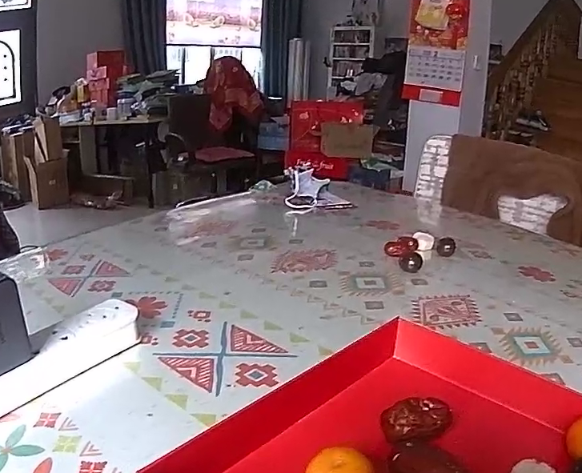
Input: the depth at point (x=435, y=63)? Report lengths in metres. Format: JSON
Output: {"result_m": 2.60}
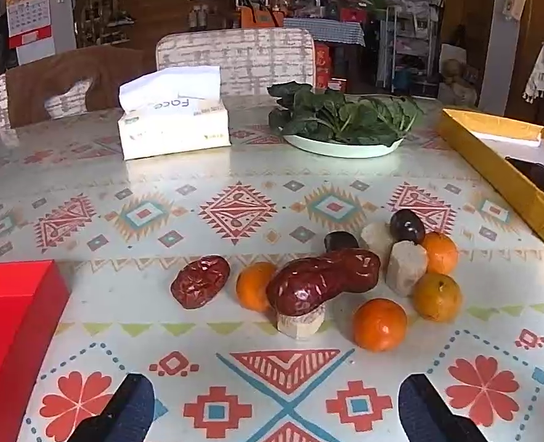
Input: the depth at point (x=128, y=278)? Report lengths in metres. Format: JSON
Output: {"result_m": 0.28}
